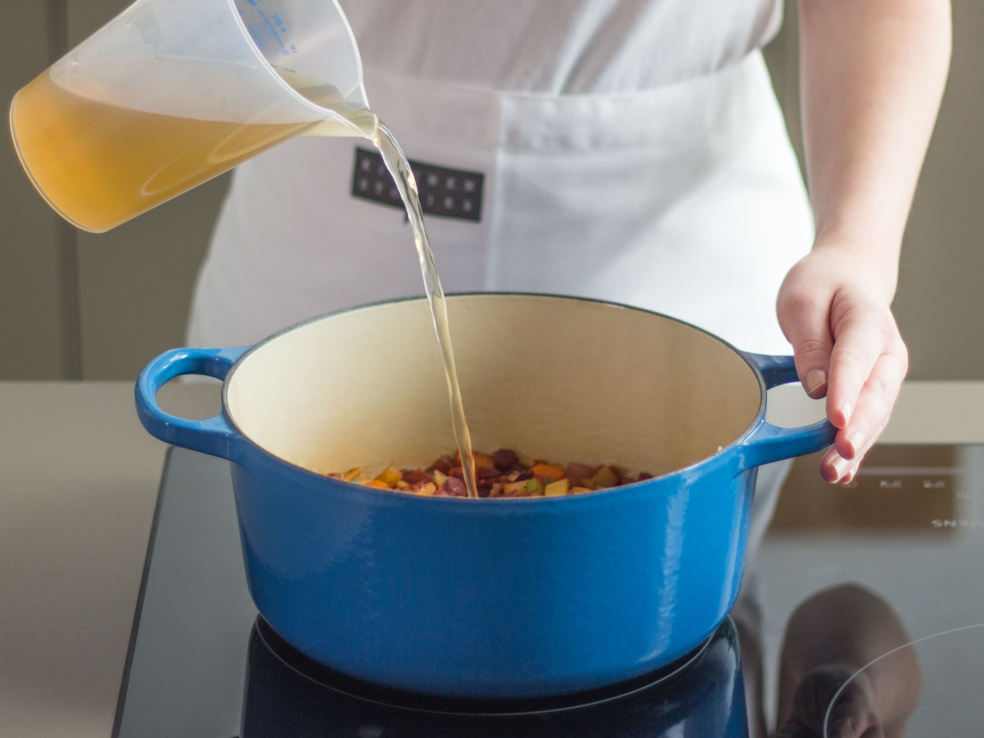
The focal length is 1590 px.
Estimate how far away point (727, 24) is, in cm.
113.7
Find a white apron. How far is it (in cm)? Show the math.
Location: (547, 167)
Opposite edges: (222, 212), (788, 148)
Size in the image = sqrt((788 - 222)**2 + (212 - 148)**2) = 570 px
Physical size ~ 41.5 cm
Distance = focal length * physical size / size in the image = 1590 * 41.5 / 570 = 115.8 cm
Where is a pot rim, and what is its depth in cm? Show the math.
Location: (498, 503)
Opposite edges: (222, 393), (762, 412)
Size in the image = sqrt((762 - 222)**2 + (412 - 393)**2) = 540 px
Physical size ~ 23.1 cm
Distance = focal length * physical size / size in the image = 1590 * 23.1 / 540 = 68.0 cm
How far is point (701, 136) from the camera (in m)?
1.162
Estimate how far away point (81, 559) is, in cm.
82.6
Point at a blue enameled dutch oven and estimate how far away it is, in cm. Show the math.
Location: (491, 550)
Opposite edges: (147, 427), (830, 442)
Size in the image = sqrt((830 - 147)**2 + (442 - 427)**2) = 683 px
Physical size ~ 30.6 cm
Distance = focal length * physical size / size in the image = 1590 * 30.6 / 683 = 71.2 cm
